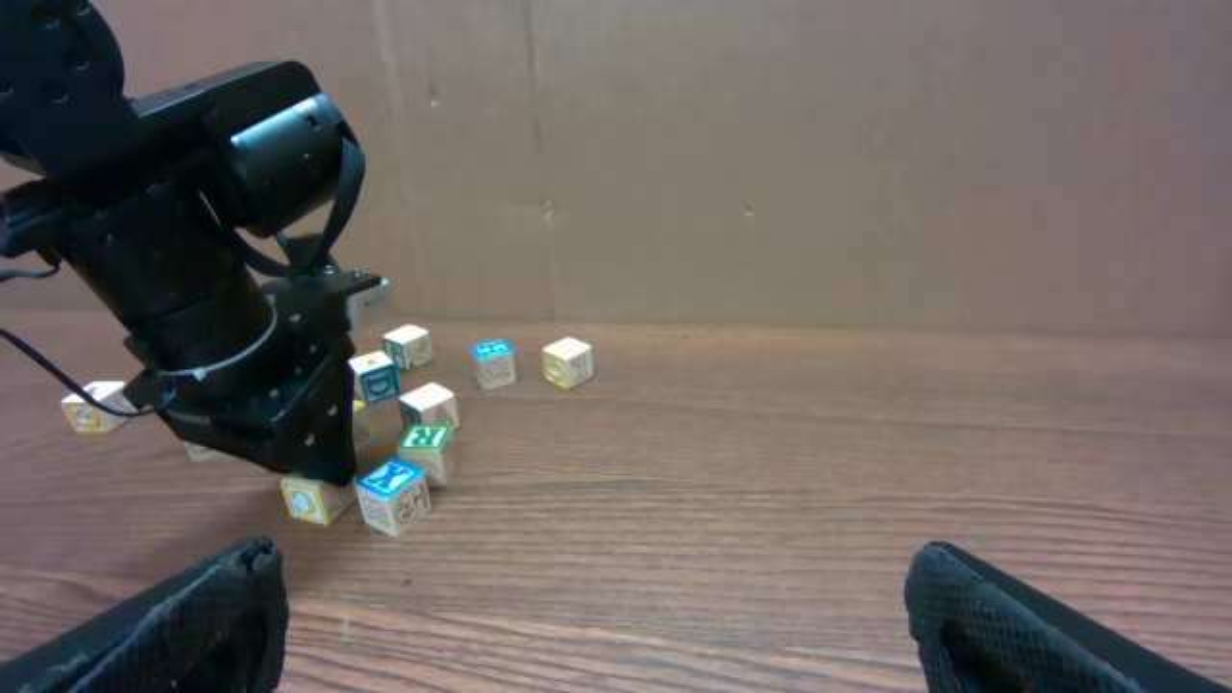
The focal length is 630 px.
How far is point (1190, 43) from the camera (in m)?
0.474
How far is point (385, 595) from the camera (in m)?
0.330
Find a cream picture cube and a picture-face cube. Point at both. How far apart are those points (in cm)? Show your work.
Cream picture cube: pixel (79, 416), depth: about 48.5 cm
Picture-face cube: pixel (378, 385), depth: about 51.2 cm
Difference across the image: about 22.7 cm
Depth difference = 51.2 - 48.5 = 2.7 cm
Distance = sqrt(difference across the image^2 + depth difference^2) = sqrt(22.7^2 + 2.7^2) = 22.9 cm
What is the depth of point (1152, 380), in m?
0.503
